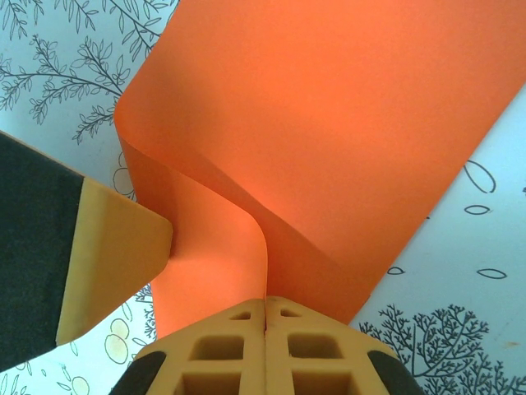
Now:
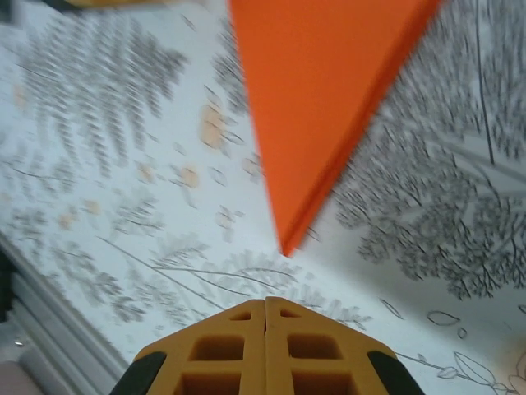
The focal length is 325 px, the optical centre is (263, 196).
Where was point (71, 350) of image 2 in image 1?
out of view
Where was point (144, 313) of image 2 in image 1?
out of view
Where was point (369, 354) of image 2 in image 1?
on the gripper
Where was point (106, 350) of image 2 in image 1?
out of view
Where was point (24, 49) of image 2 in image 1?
out of view
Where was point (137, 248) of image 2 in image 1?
out of view
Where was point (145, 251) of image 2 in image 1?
out of view
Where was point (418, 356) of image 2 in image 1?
out of view
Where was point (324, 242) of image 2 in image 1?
out of view
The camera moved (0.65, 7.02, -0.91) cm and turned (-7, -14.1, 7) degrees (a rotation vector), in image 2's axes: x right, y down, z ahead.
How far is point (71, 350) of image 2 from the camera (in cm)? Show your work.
In image 1: out of view, so can't triangulate
Estimated depth ≈ 25.5 cm
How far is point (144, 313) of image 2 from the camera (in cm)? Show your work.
In image 1: out of view, so can't triangulate
Estimated depth ≈ 18.9 cm
